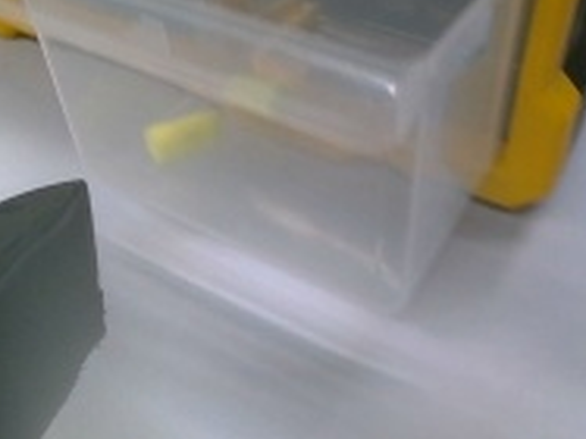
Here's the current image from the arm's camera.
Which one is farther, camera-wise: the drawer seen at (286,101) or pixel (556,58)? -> pixel (556,58)
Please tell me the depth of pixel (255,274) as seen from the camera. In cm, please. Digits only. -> 22.5
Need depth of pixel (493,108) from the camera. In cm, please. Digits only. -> 19.5
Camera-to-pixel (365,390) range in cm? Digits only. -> 19.4
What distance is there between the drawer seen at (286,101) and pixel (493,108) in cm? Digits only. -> 8.5
